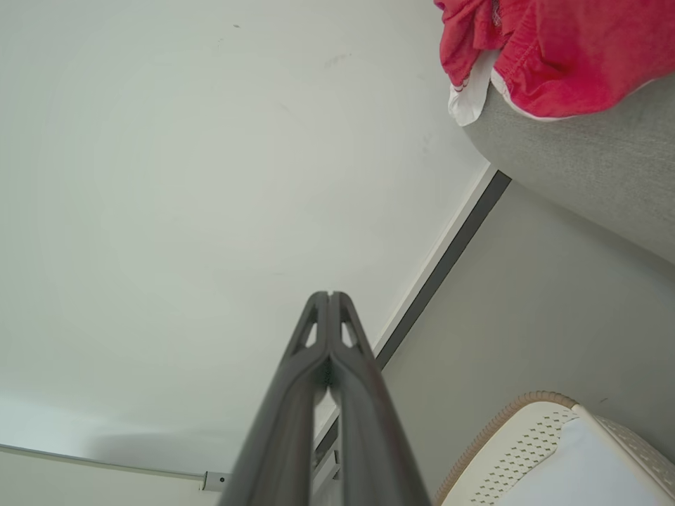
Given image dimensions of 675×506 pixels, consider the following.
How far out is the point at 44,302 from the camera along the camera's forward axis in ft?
2.410

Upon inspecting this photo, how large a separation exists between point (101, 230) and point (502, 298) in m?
0.797

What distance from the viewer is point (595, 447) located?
1.234 ft

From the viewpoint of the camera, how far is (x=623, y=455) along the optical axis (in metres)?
0.285

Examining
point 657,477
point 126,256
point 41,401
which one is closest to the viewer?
point 657,477

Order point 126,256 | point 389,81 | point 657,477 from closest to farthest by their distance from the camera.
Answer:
point 657,477, point 389,81, point 126,256

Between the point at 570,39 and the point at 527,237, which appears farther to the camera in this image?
the point at 527,237

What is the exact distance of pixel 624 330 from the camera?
1.457 feet

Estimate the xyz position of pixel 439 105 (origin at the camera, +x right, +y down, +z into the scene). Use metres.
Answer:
(0.184, -0.268, 0.646)

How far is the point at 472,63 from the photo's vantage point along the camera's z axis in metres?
0.291

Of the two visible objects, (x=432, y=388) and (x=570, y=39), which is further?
(x=432, y=388)

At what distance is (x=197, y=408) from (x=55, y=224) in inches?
23.31

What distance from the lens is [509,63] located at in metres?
0.221

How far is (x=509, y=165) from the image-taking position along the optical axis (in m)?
0.358

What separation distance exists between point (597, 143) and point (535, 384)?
44.7cm

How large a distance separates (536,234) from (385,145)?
323 mm

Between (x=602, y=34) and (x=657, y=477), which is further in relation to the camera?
(x=657, y=477)

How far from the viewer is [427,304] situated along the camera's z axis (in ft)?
2.840

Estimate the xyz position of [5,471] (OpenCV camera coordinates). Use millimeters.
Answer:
(-840, 548, 772)

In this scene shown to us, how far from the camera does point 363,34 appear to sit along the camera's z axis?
1.914ft

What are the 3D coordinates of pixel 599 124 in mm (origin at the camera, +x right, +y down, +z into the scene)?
(161, -79, 213)

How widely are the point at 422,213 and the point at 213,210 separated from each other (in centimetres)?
43.2

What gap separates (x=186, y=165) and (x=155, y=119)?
8.7 cm
